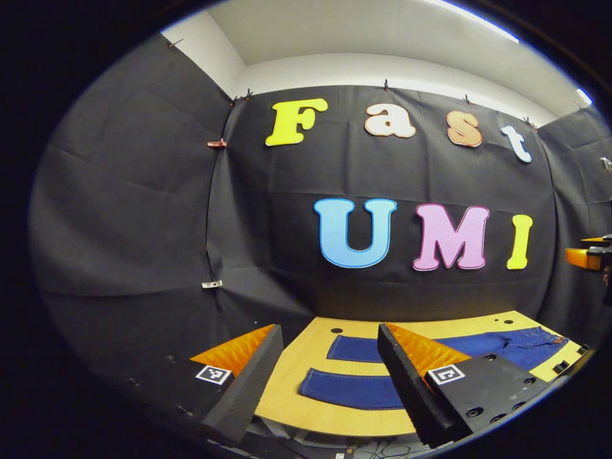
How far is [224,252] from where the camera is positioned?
762 mm

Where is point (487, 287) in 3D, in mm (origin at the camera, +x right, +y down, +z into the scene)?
(732, 275, 555)

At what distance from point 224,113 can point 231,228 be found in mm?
693

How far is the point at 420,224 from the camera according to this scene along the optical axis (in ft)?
2.114

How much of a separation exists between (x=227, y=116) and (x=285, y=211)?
69.1cm

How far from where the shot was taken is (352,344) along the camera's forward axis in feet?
1.939

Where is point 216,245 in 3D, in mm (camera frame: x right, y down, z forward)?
(-359, 71, 756)

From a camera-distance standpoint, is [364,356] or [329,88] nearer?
[364,356]

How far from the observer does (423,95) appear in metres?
0.635

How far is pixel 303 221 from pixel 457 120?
85.2 centimetres

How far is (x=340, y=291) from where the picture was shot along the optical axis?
0.751 metres

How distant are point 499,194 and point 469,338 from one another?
668 millimetres

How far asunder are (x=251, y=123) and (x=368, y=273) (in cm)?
90.3

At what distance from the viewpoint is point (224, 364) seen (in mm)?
83

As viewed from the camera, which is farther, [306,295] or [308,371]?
[306,295]

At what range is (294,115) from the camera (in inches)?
30.41

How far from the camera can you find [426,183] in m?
0.635

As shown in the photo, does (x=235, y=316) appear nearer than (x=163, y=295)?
No

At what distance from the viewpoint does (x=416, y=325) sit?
66.3 centimetres

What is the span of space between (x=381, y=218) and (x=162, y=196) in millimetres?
775

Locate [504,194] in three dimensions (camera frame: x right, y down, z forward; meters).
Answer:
(0.817, -0.175, 0.534)
